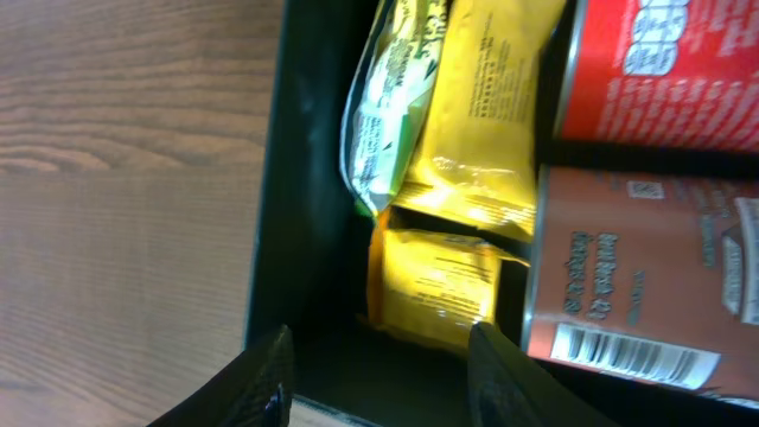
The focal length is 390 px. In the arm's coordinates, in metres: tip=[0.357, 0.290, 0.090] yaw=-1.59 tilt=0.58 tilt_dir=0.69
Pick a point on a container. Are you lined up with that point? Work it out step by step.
Container: pixel (642, 312)
Spot straight below the gripper: (438, 299)
Error right in the image ≈ 0.062 m
Error up in the image ≈ 0.010 m (measured parallel to the ground, though from here the point appears below the landing spot)
Image right, in the arm's axes = (cos(yaw), sin(yaw)) = (cos(-1.59), sin(-1.59)) = (-0.019, -1.000)
Image up, in the arm's axes = (-sin(yaw), cos(yaw)) = (1.000, -0.019)
Move = error right * image right + error up * image up = 0.062 * (-0.019, -1.000) + 0.010 * (1.000, -0.019) = (0.009, -0.062) m
Target = tip + move = (0.357, 0.290) + (0.009, -0.062) = (0.366, 0.228) m
Length of the move = sqrt(0.009^2 + (-0.062)^2) = 0.063 m
Lined up (within 0.02 m)? 0.063 >= 0.02, so no
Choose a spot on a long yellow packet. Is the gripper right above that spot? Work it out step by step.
Long yellow packet: pixel (470, 178)
Spot straight below the gripper: (438, 299)
Error right in the image ≈ 0.011 m
Error up in the image ≈ 0.049 m
Image right, in the arm's axes = (cos(yaw), sin(yaw)) = (cos(-1.59), sin(-1.59)) = (-0.019, -1.000)
Image up, in the arm's axes = (-sin(yaw), cos(yaw)) = (1.000, -0.019)
Move = error right * image right + error up * image up = 0.011 * (-0.019, -1.000) + 0.049 * (1.000, -0.019) = (0.049, -0.012) m
Target = tip + move = (0.357, 0.290) + (0.049, -0.012) = (0.406, 0.278) m
Length of the move = sqrt(0.049^2 + (-0.012)^2) = 0.050 m
Lined up (within 0.02 m)? 0.050 >= 0.02, so no
